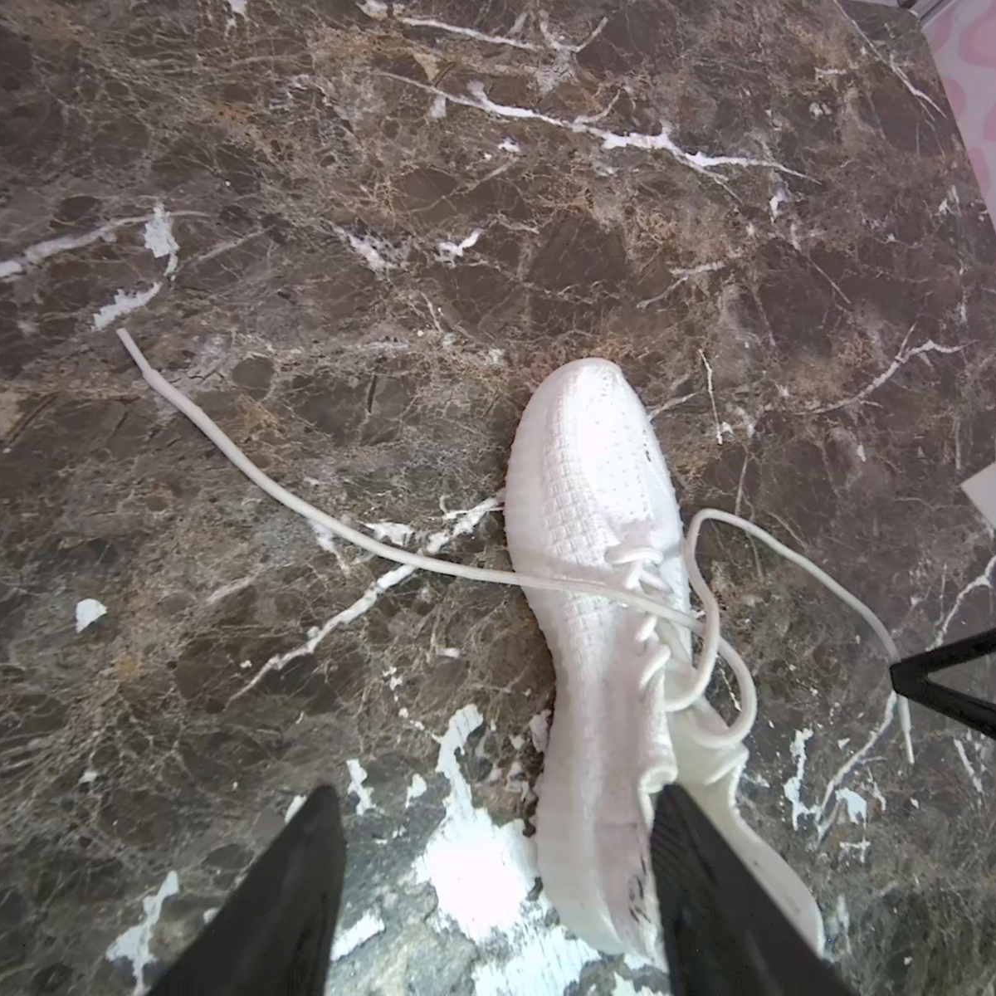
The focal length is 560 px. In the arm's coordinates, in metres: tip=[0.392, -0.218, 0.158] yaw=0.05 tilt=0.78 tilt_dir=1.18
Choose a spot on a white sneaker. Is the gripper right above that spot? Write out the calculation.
White sneaker: pixel (591, 495)
Where the gripper would land: (343, 712)
Gap right in the image ~ 0.093 m
Gap up in the image ~ 0.083 m
Image right, in the arm's axes = (cos(yaw), sin(yaw)) = (cos(0.05), sin(0.05)) = (0.999, 0.050)
Image up, in the arm's axes = (-sin(yaw), cos(yaw)) = (-0.050, 0.999)
Move = gap right * image right + gap up * image up = 0.093 * (0.999, 0.050) + 0.083 * (-0.050, 0.999) = (0.089, 0.088) m
Target = tip + move = (0.392, -0.218) + (0.089, 0.088) = (0.481, -0.130) m
Distance to move = sqrt(0.089**2 + 0.088**2) = 0.125 m
Lined up (within 0.02 m)? 0.125 >= 0.02, so no
